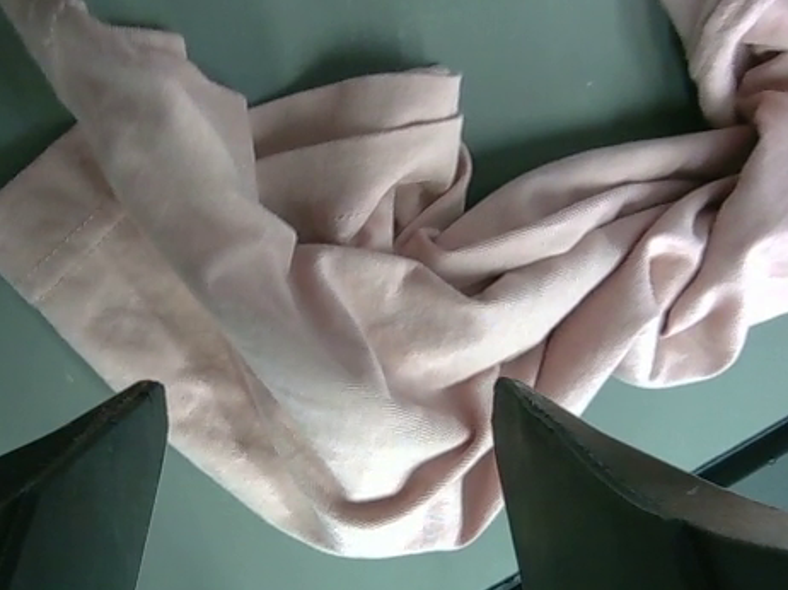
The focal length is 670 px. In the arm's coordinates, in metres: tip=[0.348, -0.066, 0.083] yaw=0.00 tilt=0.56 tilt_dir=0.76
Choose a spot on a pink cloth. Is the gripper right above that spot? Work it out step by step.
Pink cloth: pixel (277, 260)
Where the gripper would land: (314, 380)
Offset right in the image ≈ -0.005 m
Offset up in the image ≈ 0.029 m
Image right, in the arm's axes = (cos(yaw), sin(yaw)) = (cos(0.00), sin(0.00)) = (1.000, 0.000)
Image up, in the arm's axes = (-sin(yaw), cos(yaw)) = (0.000, 1.000)
Move = offset right · image right + offset up · image up = -0.005 · (1.000, 0.000) + 0.029 · (0.000, 1.000) = (-0.005, 0.029) m
Goal = tip + move = (0.348, -0.066) + (-0.005, 0.029) = (0.343, -0.037) m
Length of the move = √((-0.005)² + 0.029²) = 0.029 m
Lined up (within 0.02 m)? 0.029 ≥ 0.02, so no
